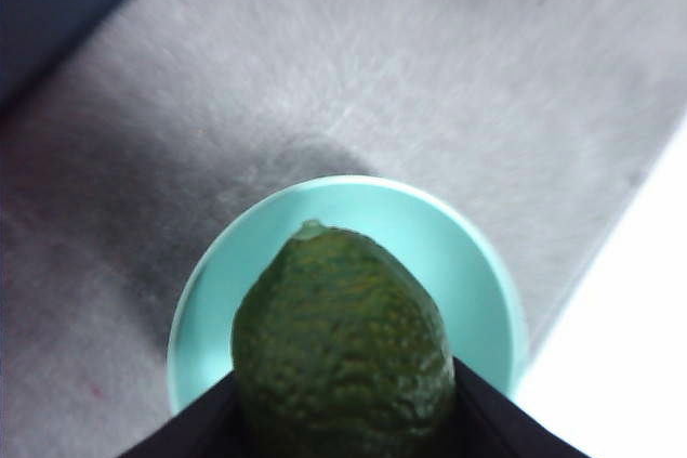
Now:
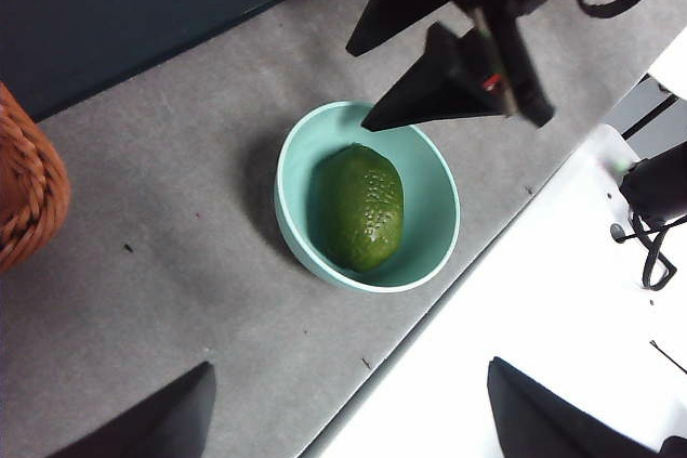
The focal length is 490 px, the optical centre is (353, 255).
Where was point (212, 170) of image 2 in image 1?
[109, 305]
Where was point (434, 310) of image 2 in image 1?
hidden
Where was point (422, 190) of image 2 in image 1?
[450, 274]
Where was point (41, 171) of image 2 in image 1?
out of view
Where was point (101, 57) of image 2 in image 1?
out of view
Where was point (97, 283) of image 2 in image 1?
out of view
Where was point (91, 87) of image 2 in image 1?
out of view
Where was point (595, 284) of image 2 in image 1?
out of view
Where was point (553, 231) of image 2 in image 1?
[672, 237]
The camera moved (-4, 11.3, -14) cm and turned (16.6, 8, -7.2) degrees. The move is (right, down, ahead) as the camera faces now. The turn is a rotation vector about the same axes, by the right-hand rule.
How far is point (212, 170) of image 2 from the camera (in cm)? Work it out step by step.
Match in image 1: (109, 305)
Lens distortion: small
Without the rotation = (109, 305) rotated by (-16.6, -8, 7.2) degrees = (-20, 427)
Disparity in y = 427 - 170 = 257 px
Pixels from centre = 427 - 255 = 172 px
Depth = (focal length * move down - pixels from centre * move ahead) / disparity = (490 * 11.3 - 172 * (-14)) / 257 = (5537 - (-2408)) / 257 = 7945 / 257 = 30.9 cm
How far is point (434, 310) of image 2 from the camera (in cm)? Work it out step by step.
Match in image 1: hidden, so can't triangulate
Depth ≈ 35.5 cm
